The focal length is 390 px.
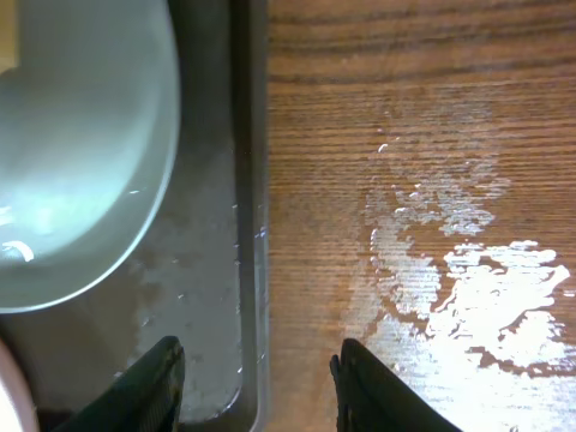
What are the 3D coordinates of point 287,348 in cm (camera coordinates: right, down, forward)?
(-0.1, 6.0, 17.7)

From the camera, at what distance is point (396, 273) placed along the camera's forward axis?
0.530 feet

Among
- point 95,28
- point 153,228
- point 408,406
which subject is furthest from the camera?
point 153,228

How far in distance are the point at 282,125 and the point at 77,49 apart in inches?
3.15

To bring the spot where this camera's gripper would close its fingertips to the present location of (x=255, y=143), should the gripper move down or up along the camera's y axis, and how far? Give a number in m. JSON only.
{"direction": "up", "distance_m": 0.062}

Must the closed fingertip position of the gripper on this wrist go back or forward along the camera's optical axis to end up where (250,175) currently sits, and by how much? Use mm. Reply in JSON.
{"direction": "forward", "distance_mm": 57}

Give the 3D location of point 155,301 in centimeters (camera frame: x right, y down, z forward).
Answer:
(-6.0, 3.9, 17.2)

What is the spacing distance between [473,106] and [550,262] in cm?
6.9

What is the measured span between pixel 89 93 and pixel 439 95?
0.416 ft

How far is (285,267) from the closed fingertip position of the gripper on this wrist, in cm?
7.0

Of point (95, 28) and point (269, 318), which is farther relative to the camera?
point (269, 318)

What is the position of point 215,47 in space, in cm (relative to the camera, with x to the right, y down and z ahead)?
(-2.6, -6.0, 13.7)

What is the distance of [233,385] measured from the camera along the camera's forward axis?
0.609 ft

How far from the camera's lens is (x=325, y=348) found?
0.176 metres

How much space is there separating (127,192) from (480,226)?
137 mm

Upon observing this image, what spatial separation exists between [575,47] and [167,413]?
0.160 metres

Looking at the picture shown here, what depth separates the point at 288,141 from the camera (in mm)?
146

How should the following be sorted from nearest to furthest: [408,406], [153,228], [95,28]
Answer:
[408,406], [95,28], [153,228]

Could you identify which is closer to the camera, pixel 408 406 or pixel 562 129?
pixel 408 406

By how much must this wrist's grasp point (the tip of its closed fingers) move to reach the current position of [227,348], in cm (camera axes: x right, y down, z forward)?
(-2.1, 2.7, 8.4)

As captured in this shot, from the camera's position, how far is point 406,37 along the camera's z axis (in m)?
0.133

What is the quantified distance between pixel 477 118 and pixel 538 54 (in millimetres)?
26

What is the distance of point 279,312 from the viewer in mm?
171

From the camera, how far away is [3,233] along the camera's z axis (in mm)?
160

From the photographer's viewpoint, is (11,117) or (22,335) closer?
(11,117)

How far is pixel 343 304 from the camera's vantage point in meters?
0.168

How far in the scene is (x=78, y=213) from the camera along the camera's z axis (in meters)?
0.155
